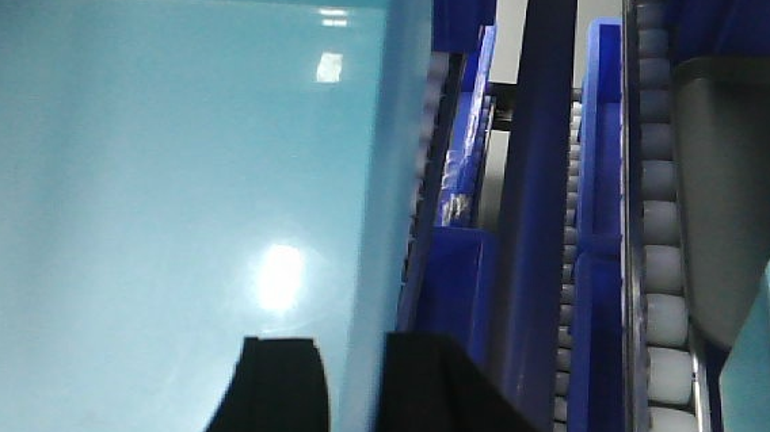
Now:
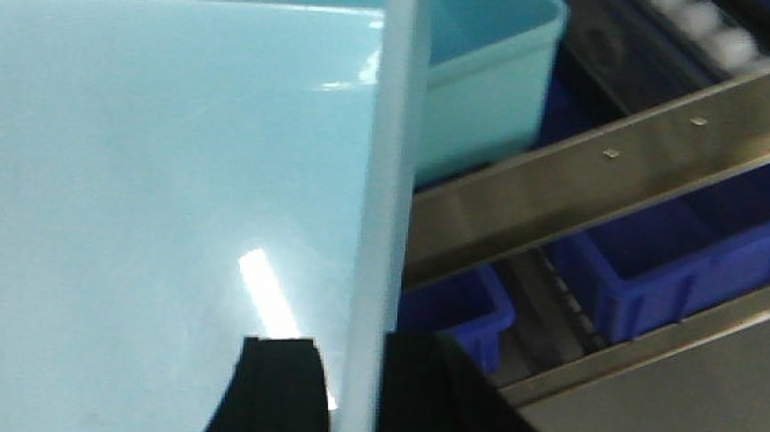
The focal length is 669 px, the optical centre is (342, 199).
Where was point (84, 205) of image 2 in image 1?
[82, 203]
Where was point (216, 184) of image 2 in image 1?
[215, 183]
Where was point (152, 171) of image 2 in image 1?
[151, 169]
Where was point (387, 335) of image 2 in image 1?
on the gripper
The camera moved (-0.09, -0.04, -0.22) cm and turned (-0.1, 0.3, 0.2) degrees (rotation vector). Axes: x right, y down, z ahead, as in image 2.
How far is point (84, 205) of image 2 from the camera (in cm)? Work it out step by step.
Same point in image 1: (82, 203)
Lens distortion: small
Without the rotation = (82, 203) rotated by (0.1, -0.3, -0.2) degrees = (78, 203)
Shift in x = 78 - 84 = -6 px, too small to triangulate
Depth by eye ≈ 22.2 cm
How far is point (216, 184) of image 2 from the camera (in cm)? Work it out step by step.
Same point in image 1: (215, 183)
Lens distortion: small
Without the rotation = (215, 183) rotated by (0.1, -0.3, -0.2) degrees = (211, 182)
Shift in x = 211 - 216 = -5 px, too small to triangulate
Depth by eye ≈ 22.2 cm
